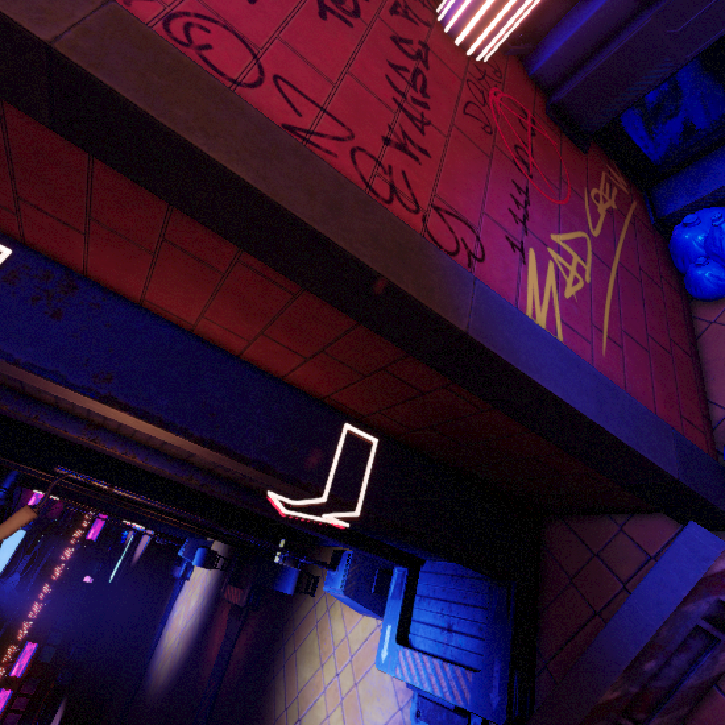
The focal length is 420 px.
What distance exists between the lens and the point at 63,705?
2798cm

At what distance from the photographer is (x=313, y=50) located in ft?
9.86

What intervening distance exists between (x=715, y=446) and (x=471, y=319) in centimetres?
384

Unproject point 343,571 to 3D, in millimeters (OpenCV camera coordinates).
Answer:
(-342, 3643, 7387)

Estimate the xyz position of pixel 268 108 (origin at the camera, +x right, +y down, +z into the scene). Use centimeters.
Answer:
(-58, -157, 258)

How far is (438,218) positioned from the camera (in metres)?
3.20

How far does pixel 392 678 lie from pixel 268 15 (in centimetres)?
842

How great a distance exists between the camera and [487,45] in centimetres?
436

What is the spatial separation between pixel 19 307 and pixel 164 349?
1119 millimetres

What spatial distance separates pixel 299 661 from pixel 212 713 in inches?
168

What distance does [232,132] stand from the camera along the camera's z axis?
2.16m

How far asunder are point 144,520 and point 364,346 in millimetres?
18669

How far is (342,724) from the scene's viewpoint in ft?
23.4

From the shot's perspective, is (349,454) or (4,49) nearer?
(4,49)

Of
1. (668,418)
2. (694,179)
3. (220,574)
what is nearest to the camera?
(668,418)

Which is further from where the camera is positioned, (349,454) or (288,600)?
(288,600)

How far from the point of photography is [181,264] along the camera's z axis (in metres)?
3.16

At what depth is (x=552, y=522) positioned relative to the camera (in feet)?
19.0

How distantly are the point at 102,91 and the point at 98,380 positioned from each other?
7.70ft

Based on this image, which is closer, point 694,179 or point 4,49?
point 4,49

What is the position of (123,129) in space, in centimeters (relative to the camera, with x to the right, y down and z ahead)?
(-117, -114, 203)

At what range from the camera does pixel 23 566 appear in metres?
29.7

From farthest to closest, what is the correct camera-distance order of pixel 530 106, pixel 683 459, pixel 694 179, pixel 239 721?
1. pixel 239 721
2. pixel 694 179
3. pixel 530 106
4. pixel 683 459
